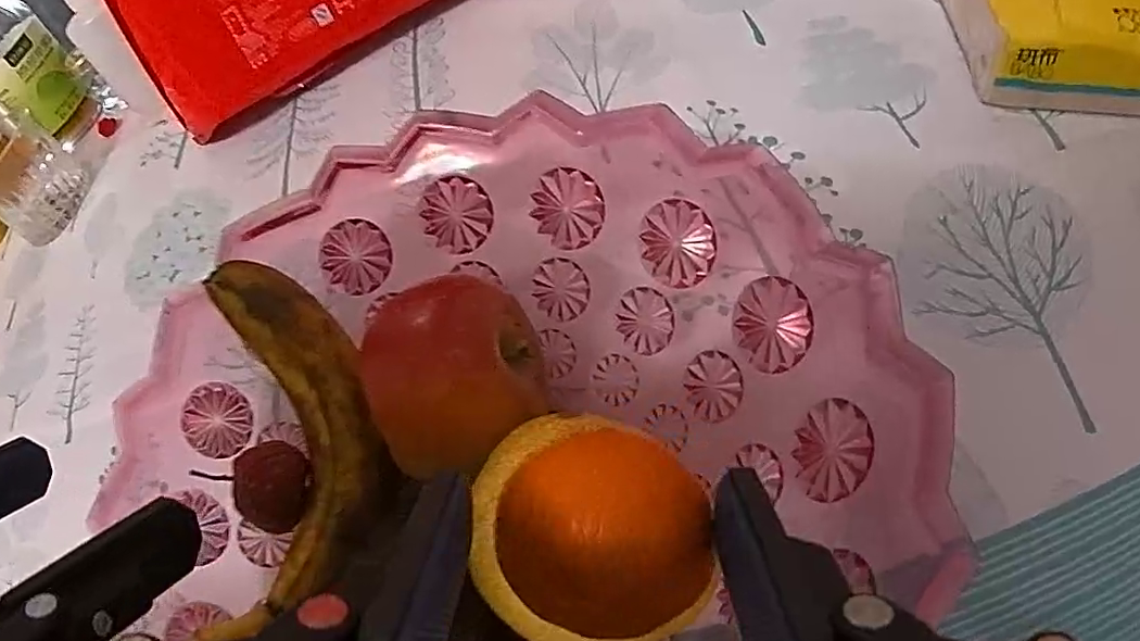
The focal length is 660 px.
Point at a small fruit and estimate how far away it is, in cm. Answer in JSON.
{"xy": [454, 369], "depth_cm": 19.0}
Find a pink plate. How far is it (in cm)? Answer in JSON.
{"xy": [683, 281], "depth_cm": 22.0}
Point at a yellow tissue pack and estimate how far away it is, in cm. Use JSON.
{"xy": [1051, 32], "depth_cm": 22.6}
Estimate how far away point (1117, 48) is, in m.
0.22
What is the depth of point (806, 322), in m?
0.19
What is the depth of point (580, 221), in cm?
23.5
